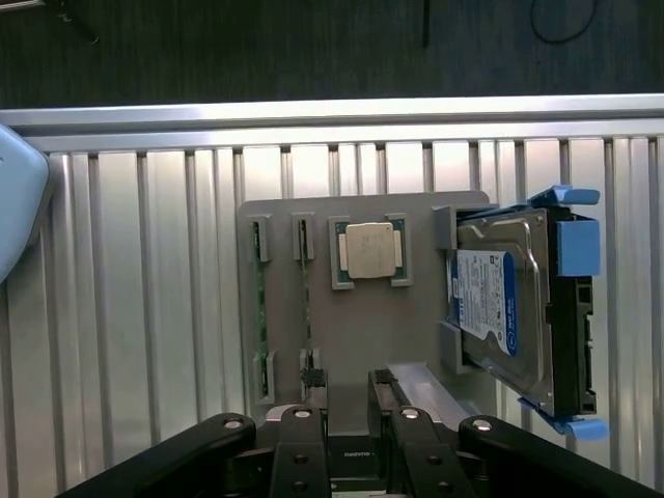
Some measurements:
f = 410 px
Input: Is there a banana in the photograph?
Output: No, there is not.
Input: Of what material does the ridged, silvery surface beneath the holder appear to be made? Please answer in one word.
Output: Metal
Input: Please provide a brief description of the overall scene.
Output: A black robotic gripper is positioned over a grey holder containing computer components, including a processor, two slender circuit boards standing on edge, and a hard drive with blue plastic fittings. The holder rests on a ridged, silvery surface, and part of a light blue object is visible at the left edge.
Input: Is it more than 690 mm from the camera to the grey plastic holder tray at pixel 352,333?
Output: no
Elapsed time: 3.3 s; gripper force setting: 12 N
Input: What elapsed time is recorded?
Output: 3.3 s
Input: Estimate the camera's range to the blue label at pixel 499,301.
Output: Around 241 mm.
